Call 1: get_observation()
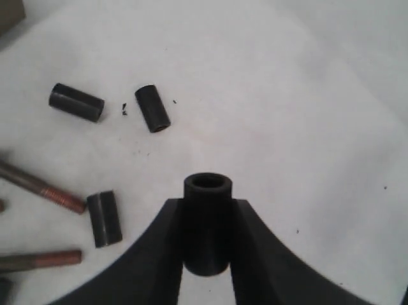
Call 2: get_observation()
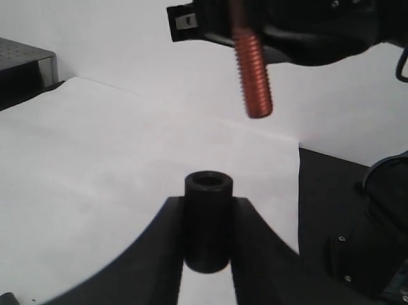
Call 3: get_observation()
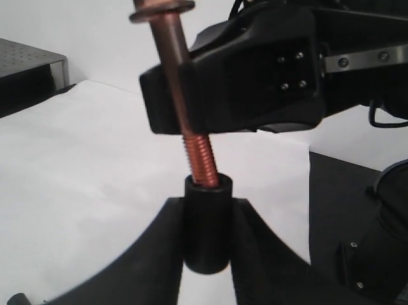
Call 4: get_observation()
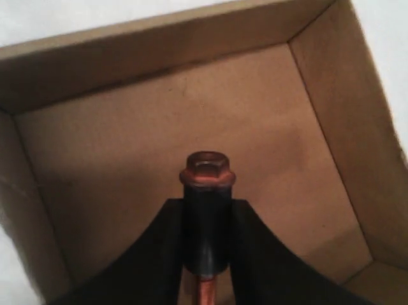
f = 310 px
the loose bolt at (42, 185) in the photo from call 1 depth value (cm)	21.3
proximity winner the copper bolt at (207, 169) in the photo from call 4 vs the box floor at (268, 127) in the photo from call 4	copper bolt
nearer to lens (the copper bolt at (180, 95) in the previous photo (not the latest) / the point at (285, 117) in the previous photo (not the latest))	copper bolt at (180, 95) in the previous photo (not the latest)
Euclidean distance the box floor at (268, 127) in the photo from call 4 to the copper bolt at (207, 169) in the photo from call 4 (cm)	8.2
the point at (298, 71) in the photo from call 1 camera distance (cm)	33.7
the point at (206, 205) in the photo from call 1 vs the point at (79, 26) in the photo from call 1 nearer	point at (206, 205) in the photo from call 1
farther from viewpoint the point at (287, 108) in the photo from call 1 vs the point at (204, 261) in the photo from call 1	point at (287, 108) in the photo from call 1
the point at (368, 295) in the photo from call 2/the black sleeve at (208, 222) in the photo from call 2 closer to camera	black sleeve at (208, 222) in the photo from call 2
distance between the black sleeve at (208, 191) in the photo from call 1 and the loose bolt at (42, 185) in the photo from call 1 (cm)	15.7
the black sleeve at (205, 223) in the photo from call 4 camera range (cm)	10.5
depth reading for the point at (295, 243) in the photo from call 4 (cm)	16.8
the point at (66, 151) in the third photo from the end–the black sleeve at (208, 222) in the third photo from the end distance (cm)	47.1
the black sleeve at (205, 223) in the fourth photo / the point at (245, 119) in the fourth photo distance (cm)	8.0
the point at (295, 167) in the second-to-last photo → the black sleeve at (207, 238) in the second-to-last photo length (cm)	54.8
